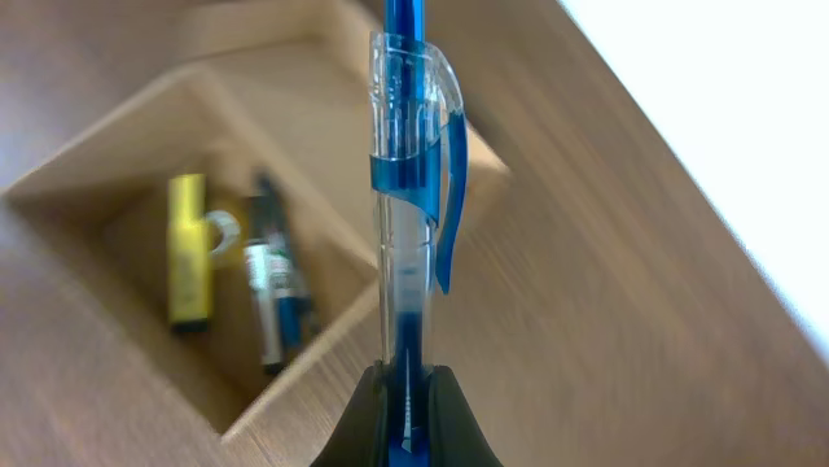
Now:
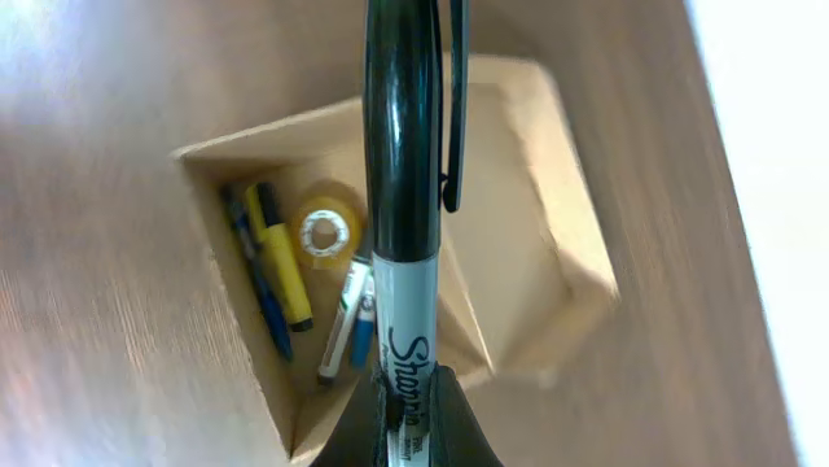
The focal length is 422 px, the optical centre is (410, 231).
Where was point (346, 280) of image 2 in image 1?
[248, 267]
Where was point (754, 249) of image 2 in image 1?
[645, 103]
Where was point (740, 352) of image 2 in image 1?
[668, 202]
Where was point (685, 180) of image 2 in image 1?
[554, 64]
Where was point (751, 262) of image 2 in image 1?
[647, 116]
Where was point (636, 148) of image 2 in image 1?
[494, 51]
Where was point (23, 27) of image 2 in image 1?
out of view
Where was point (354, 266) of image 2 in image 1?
[250, 251]
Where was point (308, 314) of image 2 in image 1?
[220, 312]
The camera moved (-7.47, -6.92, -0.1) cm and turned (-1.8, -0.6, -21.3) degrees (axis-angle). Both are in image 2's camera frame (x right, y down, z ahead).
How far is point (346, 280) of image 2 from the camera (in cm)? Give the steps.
Match in image 1: (248, 267)
Lens distortion: small
With the camera's turn undone = (248, 267) rotated by (1.8, 0.6, 21.3) degrees = (253, 194)
Shift in x = 253 - 346 = -93 px
Pixels from centre = 253 - 410 = -157 px
Depth = (focal length × move right - pixels from centre × move ahead) / shift = (422 × (-7.47) - (-157) × (-0.1)) / (-93) = (-3152.34 - 15.7) / (-93) = -3168.04 / (-93) = 34.1 cm
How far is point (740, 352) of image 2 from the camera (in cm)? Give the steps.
Match in image 1: (668, 202)
Lens distortion: small
With the camera's turn undone = (668, 202) rotated by (1.8, 0.6, 21.3) degrees = (669, 286)
Shift in x = 669 - 740 = -71 px
Pixels from centre = 669 - 410 = 259 px
Depth = (focal length × move right - pixels from centre × move ahead) / shift = (422 × (-7.47) - 259 × (-0.1)) / (-71) = (-3152.34 - (-25.9)) / (-71) = -3126.44 / (-71) = 44.0 cm
